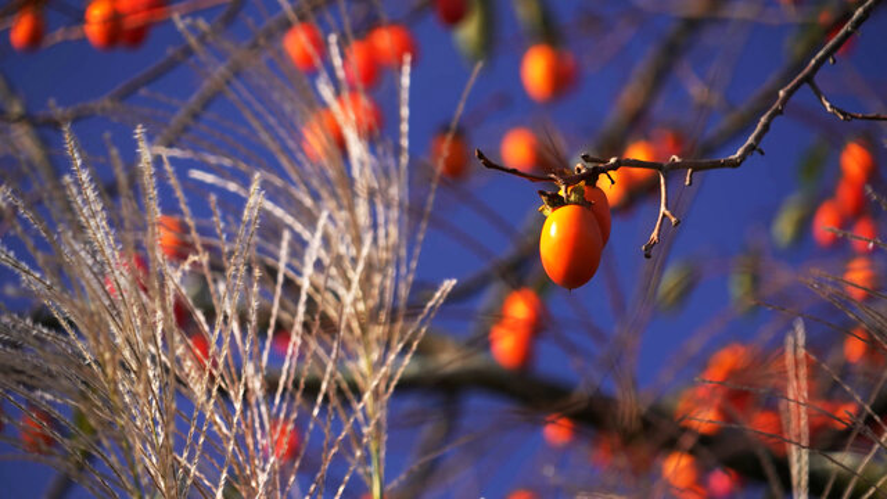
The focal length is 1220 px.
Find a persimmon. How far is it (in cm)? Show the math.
Position in the image: (570, 246)
Edge pixels: (568, 289), (571, 205)
Span in the image = sqrt((571 - 568)^2 + (289 - 205)^2) = 84 px
True span: about 4.0 cm
Depth = focal length * true span / span in the image = 1220 * 4.0 / 84 = 58.1 cm
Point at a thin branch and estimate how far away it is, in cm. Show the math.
Position in the image: (660, 219)
Edge pixels: (650, 257), (664, 173)
Span in the image = sqrt((664 - 650)^2 + (257 - 173)^2) = 85 px
True span: about 3.7 cm
Depth = focal length * true span / span in the image = 1220 * 3.7 / 85 = 53.1 cm
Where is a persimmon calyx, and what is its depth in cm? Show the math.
Position in the image: (563, 198)
Edge pixels: (539, 207), (584, 193)
Span in the image = sqrt((584 - 539)^2 + (207 - 193)^2) = 47 px
True span: about 2.4 cm
Depth = focal length * true span / span in the image = 1220 * 2.4 / 47 = 62.3 cm
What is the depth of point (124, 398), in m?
0.554
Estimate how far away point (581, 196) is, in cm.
59.7
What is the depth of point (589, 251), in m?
0.580
